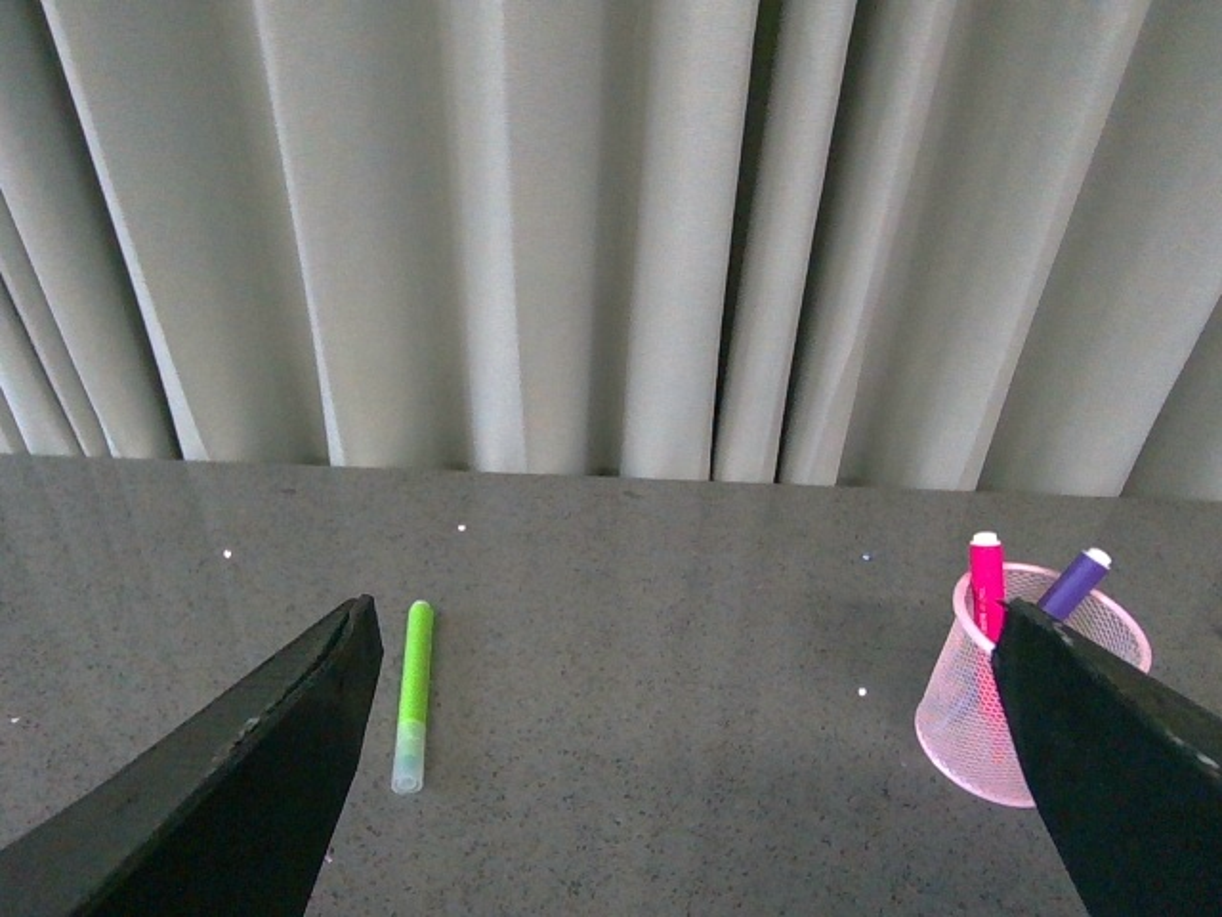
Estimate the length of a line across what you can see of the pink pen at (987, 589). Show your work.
Real size ≈ 5.4 cm
Edges: (985, 531), (989, 638)
Apparent size = sqrt((989 - 985)^2 + (638 - 531)^2) = 107 px
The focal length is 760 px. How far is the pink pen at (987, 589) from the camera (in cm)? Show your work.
Distance from the camera = focal length * real size / apparent size = 760 * 5.4 / 107 = 38.4 cm
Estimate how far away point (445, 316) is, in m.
0.626
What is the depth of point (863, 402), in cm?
65.1
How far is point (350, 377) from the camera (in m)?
0.610
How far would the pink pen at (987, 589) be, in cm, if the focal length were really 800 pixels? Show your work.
Distance from the camera = focal length * real size / apparent size = 800 * 5.4 / 107 = 40.4 cm
